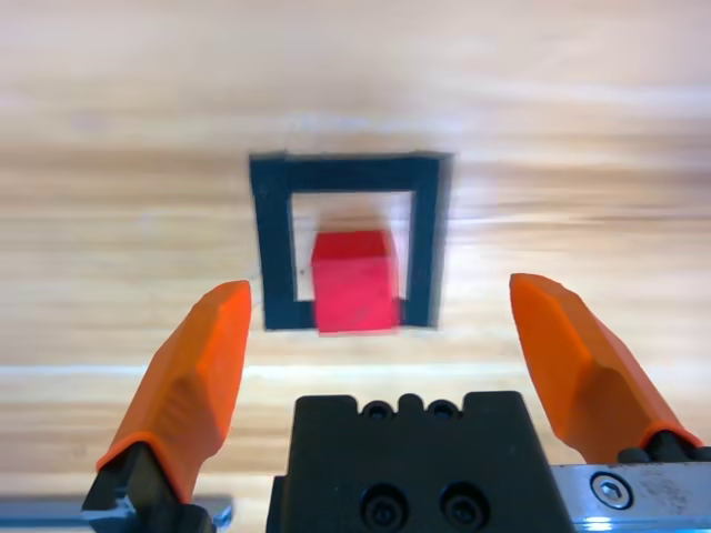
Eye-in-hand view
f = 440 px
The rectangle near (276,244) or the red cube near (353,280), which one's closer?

The nearer one is the red cube.

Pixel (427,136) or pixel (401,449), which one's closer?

The nearer one is pixel (401,449).

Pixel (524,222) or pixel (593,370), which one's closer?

The nearer one is pixel (593,370).

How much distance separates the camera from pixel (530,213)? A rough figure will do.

Depth: 0.23 m.

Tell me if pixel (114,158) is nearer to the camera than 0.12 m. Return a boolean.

False

